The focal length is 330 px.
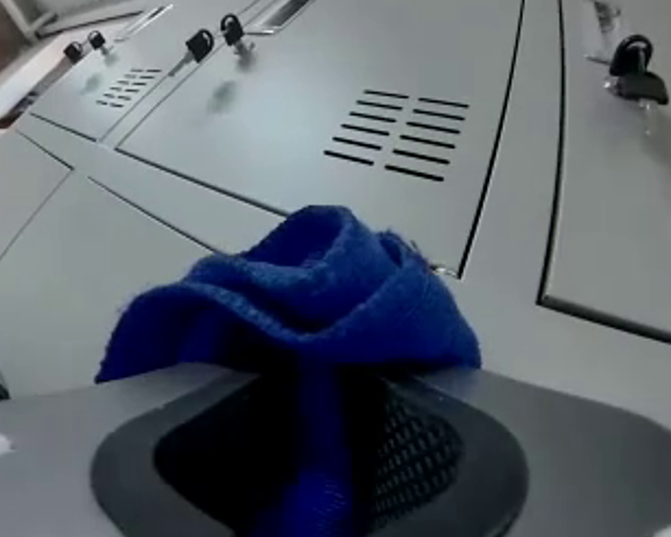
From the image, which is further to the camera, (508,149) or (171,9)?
(171,9)

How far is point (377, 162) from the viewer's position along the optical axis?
0.16 m

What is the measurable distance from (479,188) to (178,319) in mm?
132

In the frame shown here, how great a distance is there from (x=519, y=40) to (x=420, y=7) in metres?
0.10

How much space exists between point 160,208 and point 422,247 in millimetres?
149

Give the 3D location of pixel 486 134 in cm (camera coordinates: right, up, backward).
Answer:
(8.0, 6.6, -15.3)

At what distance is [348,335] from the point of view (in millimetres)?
81

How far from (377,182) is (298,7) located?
25.1cm

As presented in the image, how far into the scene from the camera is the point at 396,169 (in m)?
0.16

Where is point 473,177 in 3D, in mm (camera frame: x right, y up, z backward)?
(65, 40, -145)

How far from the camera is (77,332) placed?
0.507 ft

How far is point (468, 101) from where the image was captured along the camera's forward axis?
0.17 metres

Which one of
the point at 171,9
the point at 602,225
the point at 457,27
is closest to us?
the point at 602,225

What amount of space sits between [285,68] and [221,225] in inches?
5.56

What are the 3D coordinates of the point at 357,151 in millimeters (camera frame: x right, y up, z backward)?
(12, 61, -167)

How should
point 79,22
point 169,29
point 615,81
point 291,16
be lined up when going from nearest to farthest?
point 615,81 < point 291,16 < point 169,29 < point 79,22

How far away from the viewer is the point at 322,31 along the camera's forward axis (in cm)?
23.2

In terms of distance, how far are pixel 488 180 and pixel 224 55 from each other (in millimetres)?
256

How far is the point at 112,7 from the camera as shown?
6.035 feet

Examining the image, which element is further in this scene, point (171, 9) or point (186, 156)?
point (171, 9)

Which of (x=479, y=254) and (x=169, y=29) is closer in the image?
(x=479, y=254)

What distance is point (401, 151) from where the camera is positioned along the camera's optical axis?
161 mm

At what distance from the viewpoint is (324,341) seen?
80mm
